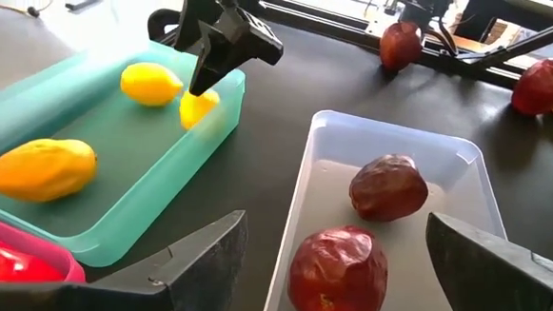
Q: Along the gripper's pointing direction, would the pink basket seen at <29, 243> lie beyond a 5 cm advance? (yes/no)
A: yes
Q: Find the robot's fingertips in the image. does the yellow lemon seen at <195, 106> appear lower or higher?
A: The yellow lemon seen at <195, 106> is higher in the image.
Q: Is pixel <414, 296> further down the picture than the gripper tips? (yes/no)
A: Yes.
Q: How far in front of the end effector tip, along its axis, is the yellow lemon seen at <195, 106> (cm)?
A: I'd say 23.7 cm.
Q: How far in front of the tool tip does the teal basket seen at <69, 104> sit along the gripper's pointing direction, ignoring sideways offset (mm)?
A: 264 mm forward.
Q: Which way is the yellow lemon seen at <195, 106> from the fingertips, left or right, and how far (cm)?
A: Roughly 12.8 cm left for the yellow lemon seen at <195, 106>.
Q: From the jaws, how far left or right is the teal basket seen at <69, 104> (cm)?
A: I'd say 28.6 cm left.
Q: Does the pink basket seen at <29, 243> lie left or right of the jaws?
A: I'd say left.
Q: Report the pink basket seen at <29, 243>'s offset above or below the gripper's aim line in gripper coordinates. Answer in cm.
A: For the arm to point straight at the pink basket seen at <29, 243>, its up/down shift in the end effector's frame is 5.7 cm down.
